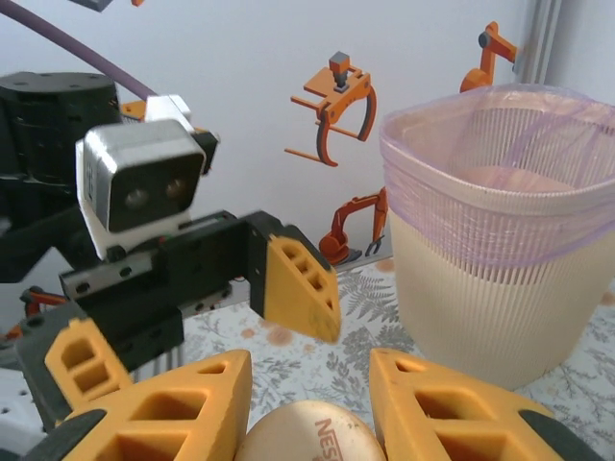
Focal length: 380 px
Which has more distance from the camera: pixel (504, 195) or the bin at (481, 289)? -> The bin at (481, 289).
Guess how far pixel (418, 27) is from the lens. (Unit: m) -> ~0.595 m.
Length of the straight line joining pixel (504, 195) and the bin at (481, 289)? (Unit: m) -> ~0.113 m.
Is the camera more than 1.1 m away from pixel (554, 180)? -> No.
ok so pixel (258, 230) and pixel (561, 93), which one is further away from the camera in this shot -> Pixel (561, 93).
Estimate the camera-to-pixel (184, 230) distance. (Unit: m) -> ~0.211 m.
